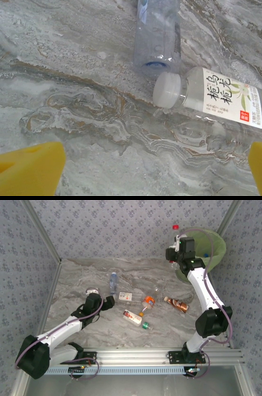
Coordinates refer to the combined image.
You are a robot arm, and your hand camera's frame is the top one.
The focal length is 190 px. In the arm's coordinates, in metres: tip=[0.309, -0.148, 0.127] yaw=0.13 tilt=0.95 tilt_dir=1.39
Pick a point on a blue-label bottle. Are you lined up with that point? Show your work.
Blue-label bottle: pixel (158, 21)
Going straight down, the gripper lands at: (113, 160)
Gap right in the image ≈ 0.028 m
Gap up in the image ≈ 0.146 m
Image right, in the arm's axes = (cos(yaw), sin(yaw)) = (cos(0.13), sin(0.13)) = (0.992, 0.130)
Image up, in the arm's axes = (-sin(yaw), cos(yaw)) = (-0.130, 0.992)
Move = gap right * image right + gap up * image up = 0.028 * (0.992, 0.130) + 0.146 * (-0.130, 0.992) = (0.009, 0.148) m
New position = tip + move = (0.309, -0.148) + (0.009, 0.148) = (0.318, 0.000) m
Distance to move = sqrt(0.009^2 + 0.148^2) = 0.148 m
Lined up (within 0.02 m)? 0.148 >= 0.02, so no
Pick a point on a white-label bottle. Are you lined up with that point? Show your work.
White-label bottle: pixel (222, 97)
Going straight down, the gripper lands at: (113, 160)
Gap right in the image ≈ 0.105 m
Gap up in the image ≈ 0.065 m
Image right, in the arm's axes = (cos(yaw), sin(yaw)) = (cos(0.13), sin(0.13)) = (0.992, 0.130)
Image up, in the arm's axes = (-sin(yaw), cos(yaw)) = (-0.130, 0.992)
Move = gap right * image right + gap up * image up = 0.105 * (0.992, 0.130) + 0.065 * (-0.130, 0.992) = (0.096, 0.078) m
New position = tip + move = (0.309, -0.148) + (0.096, 0.078) = (0.405, -0.070) m
Distance to move = sqrt(0.096^2 + 0.078^2) = 0.124 m
Lined up (within 0.02 m)? 0.124 >= 0.02, so no
